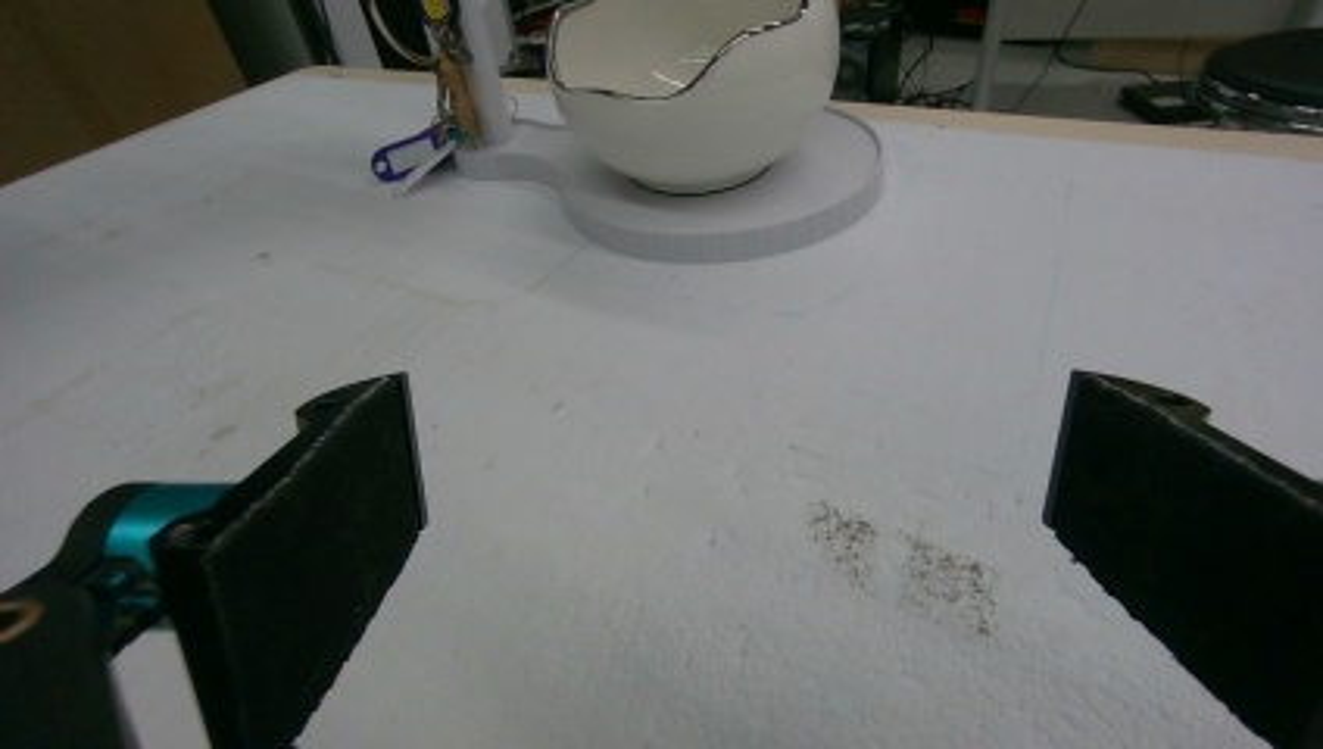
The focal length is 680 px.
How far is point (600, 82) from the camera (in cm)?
34.0
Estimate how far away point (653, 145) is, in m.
0.286
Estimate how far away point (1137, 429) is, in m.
0.078
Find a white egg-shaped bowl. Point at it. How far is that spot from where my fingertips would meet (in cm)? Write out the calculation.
Where the fingertips would meet: pixel (714, 413), depth ≈ 11.2 cm
White egg-shaped bowl: pixel (644, 76), depth ≈ 35.6 cm
Forward = object depth - fingertip depth = 35.6 - 11.2 = 24.4 cm
Right of the fingertips ≈ -1.8 cm
Down from the fingertips ≈ -16.3 cm
Distance = √(forward² + right² + down²) = √(24.4² + (-1.8)² + (-16.3)²) = 29.4 cm
